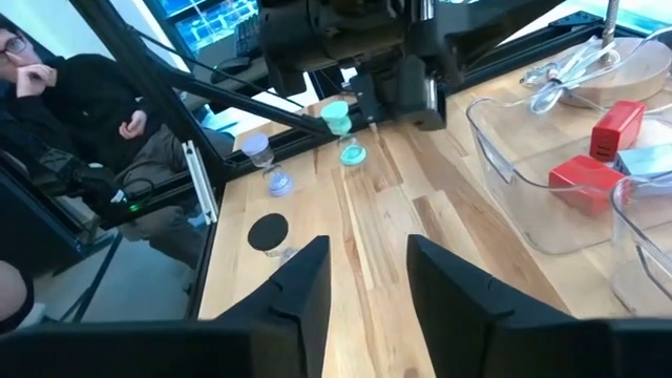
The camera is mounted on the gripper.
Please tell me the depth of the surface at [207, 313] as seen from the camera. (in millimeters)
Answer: It's 443 millimeters away.
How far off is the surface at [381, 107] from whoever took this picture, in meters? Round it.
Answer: Close to 0.63 meters.
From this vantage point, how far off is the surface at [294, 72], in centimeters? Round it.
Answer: 28 centimeters.
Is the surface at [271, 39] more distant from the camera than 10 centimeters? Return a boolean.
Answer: True
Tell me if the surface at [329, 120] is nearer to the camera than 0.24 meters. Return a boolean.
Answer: False
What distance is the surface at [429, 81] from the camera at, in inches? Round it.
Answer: That's 8 inches.
